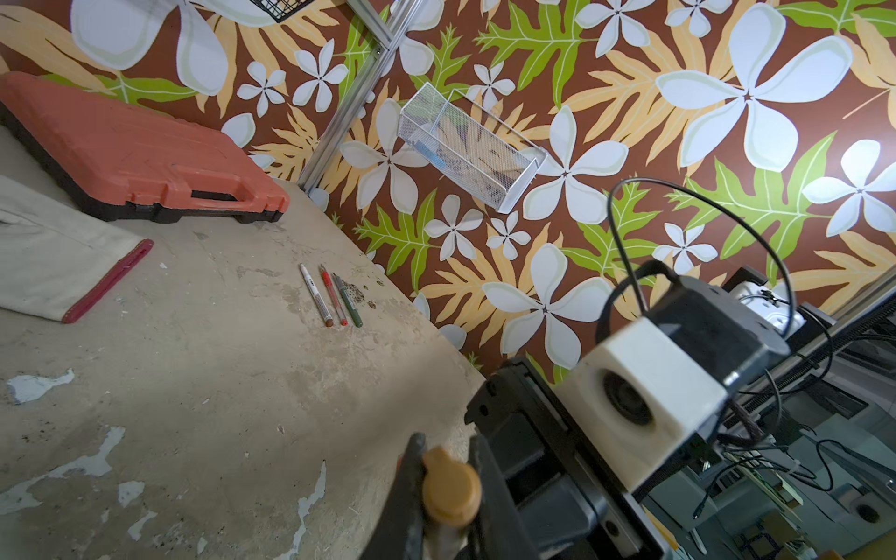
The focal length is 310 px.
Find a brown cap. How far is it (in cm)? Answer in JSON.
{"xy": [452, 486], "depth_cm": 7.1}
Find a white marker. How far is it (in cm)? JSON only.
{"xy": [312, 288], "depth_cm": 49.6}
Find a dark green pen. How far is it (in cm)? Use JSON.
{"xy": [340, 284], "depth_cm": 56.1}
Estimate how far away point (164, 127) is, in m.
0.458
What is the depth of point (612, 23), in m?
0.602
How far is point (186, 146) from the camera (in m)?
0.457
